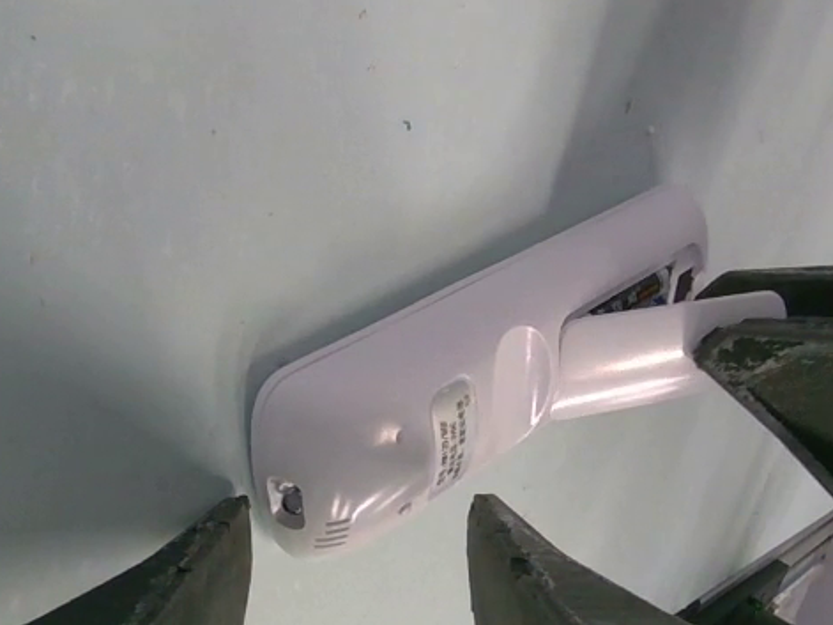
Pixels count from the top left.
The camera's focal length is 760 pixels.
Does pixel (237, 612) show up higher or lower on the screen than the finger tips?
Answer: Lower.
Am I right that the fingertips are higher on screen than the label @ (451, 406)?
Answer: No.
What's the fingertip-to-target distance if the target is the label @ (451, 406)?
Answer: Roughly 1.1 inches.
